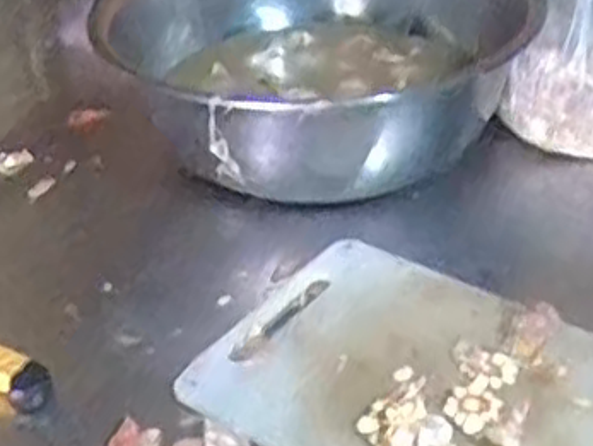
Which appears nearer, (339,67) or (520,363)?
(520,363)

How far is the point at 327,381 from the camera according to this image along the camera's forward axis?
30.21 inches

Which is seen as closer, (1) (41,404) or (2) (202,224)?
(1) (41,404)

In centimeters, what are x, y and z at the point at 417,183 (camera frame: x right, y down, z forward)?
(11.4, -3.7, 94.5)

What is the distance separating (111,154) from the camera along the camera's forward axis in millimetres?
992

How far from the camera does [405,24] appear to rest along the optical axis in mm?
1118

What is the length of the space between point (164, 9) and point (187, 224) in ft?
0.767

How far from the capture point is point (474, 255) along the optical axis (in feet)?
3.136

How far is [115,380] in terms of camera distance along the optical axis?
31.13 inches

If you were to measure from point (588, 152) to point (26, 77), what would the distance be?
75.3 centimetres

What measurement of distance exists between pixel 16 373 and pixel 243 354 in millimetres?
178

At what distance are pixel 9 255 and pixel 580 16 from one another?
60.1 centimetres

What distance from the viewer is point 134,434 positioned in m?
0.745

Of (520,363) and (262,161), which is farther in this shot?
(262,161)

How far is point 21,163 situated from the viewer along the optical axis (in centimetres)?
104.7

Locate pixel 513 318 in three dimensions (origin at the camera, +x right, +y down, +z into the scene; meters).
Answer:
(0.175, 0.077, 0.813)

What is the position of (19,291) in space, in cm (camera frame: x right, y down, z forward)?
(-24.6, 6.1, 89.6)

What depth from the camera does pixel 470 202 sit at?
957 millimetres

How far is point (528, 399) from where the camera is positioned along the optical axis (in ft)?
2.405

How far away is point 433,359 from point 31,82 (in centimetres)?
80.2

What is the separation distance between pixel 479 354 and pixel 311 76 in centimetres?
43.5

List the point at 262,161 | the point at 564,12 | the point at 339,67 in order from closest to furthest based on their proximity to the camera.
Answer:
1. the point at 262,161
2. the point at 564,12
3. the point at 339,67

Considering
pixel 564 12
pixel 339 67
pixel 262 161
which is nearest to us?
pixel 262 161
